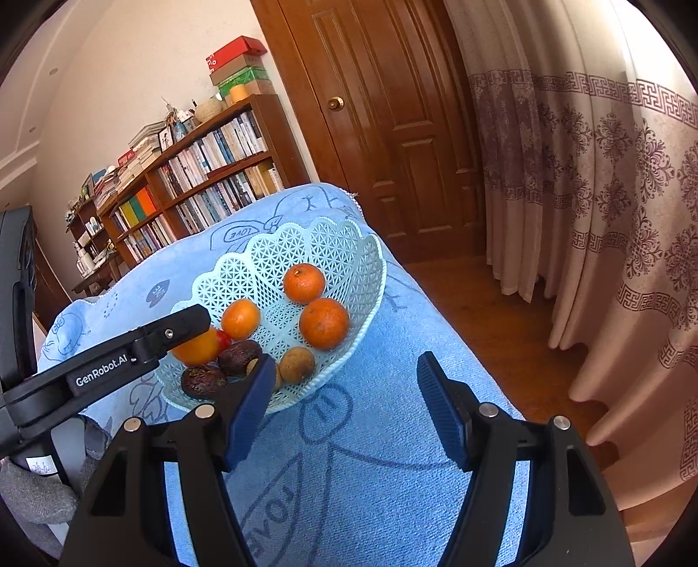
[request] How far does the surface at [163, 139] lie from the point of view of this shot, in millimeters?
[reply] I'd estimate 1002 mm.
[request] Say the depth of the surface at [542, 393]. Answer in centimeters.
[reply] The depth is 66.7 cm.
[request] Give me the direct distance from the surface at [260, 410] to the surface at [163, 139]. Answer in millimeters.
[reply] About 1543 mm, straight-line.
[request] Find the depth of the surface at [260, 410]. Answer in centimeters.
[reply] It's about 8.9 cm away.
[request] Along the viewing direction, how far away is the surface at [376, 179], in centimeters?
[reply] Estimated at 123.0 cm.
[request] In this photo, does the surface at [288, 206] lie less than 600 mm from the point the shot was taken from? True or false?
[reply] True
